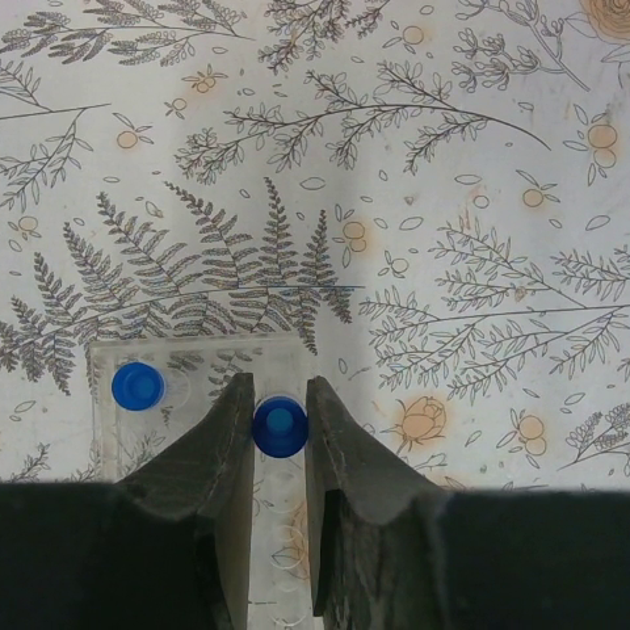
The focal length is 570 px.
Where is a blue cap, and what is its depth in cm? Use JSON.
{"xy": [138, 381], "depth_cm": 14.7}
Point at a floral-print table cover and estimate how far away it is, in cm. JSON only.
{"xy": [494, 190], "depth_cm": 24.3}
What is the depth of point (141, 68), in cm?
25.0
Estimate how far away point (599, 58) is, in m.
0.250
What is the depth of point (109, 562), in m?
0.035
